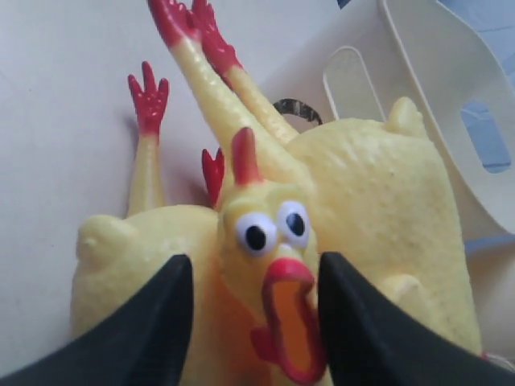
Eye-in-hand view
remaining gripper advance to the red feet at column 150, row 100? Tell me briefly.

0.136 meters ahead.

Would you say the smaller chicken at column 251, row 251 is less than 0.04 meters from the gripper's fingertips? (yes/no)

Yes

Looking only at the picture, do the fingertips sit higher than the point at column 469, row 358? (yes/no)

Yes.

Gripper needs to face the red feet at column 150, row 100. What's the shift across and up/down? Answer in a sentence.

Correction is 0.061 meters to the left and 0.031 meters up.

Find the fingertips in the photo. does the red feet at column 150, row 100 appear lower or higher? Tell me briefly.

The red feet at column 150, row 100 is higher in the photo.

